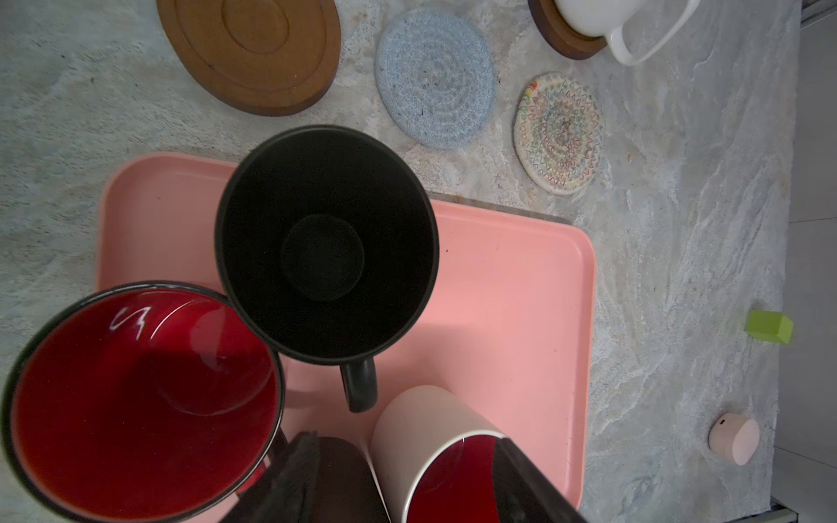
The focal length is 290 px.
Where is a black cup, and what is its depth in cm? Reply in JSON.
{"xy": [327, 235], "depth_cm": 20.8}
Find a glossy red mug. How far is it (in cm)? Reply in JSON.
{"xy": [144, 400], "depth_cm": 16.2}
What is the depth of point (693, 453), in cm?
36.3
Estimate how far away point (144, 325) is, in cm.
16.4
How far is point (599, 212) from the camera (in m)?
0.308
